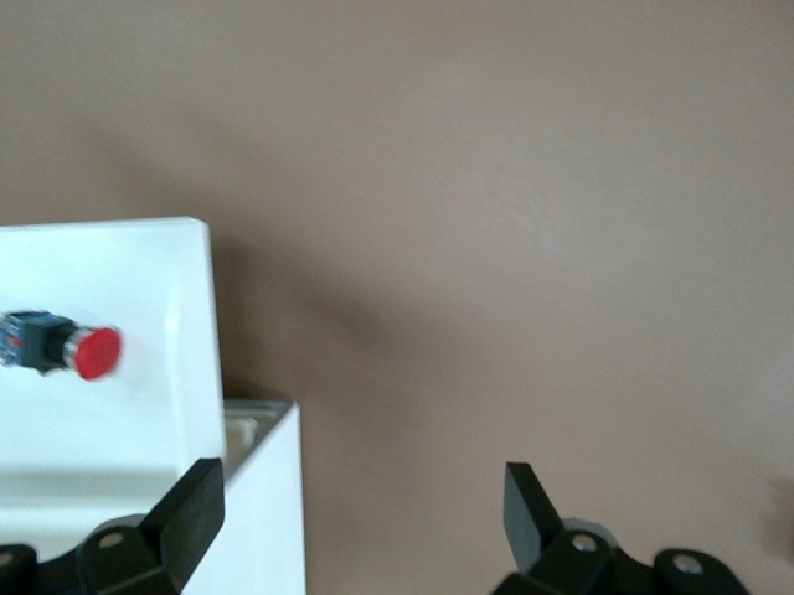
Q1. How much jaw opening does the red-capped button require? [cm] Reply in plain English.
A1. The red-capped button measures 3.0cm across.

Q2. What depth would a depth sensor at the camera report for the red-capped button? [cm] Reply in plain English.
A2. Seen from the camera, the red-capped button lies at a depth of 33.6cm.

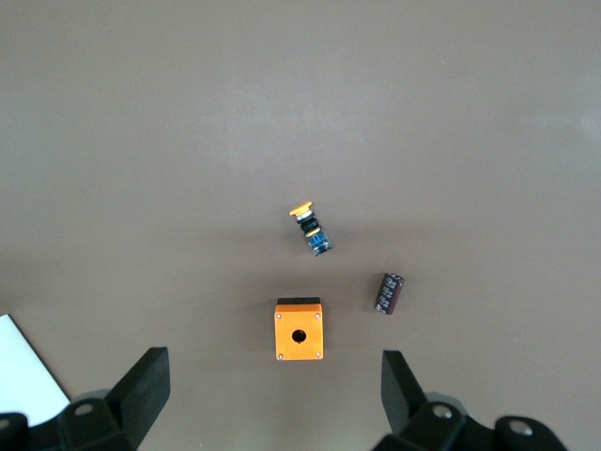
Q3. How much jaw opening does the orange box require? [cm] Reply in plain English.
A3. The orange box measures 7.1cm across.

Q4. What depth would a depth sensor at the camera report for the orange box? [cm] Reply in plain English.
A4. Seen from the camera, the orange box lies at a depth of 54.7cm.

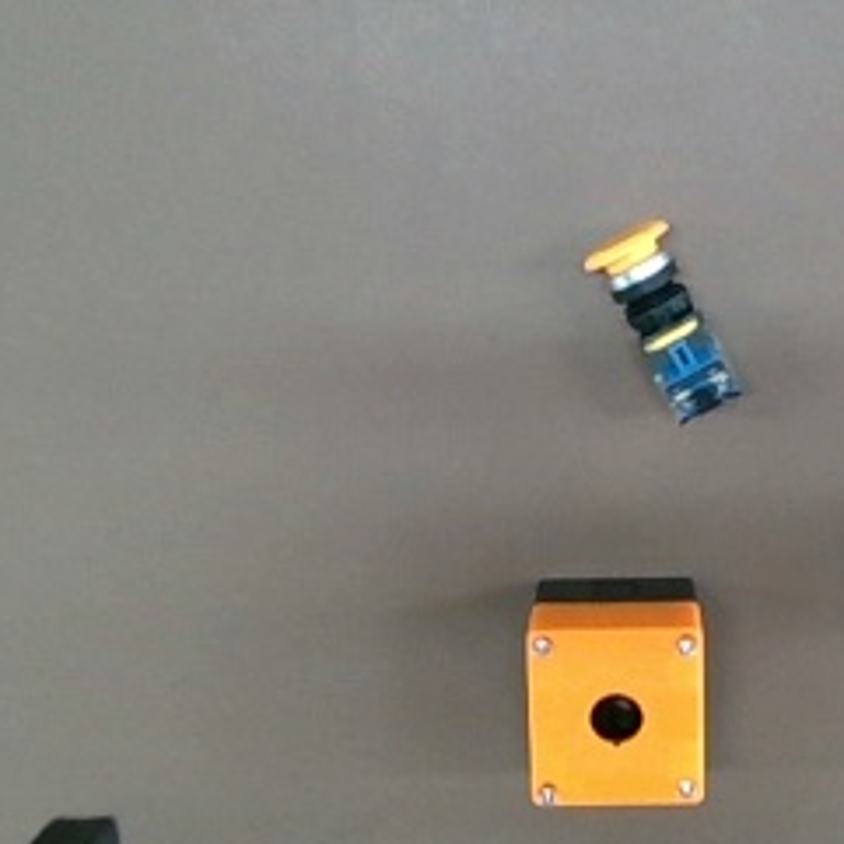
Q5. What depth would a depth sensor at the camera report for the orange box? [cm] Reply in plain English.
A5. Seen from the camera, the orange box lies at a depth of 55.2cm.

